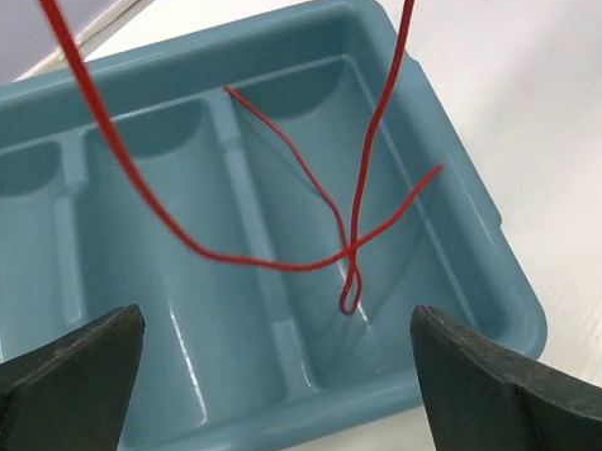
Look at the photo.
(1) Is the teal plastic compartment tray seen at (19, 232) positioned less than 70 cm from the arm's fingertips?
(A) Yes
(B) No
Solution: (A) Yes
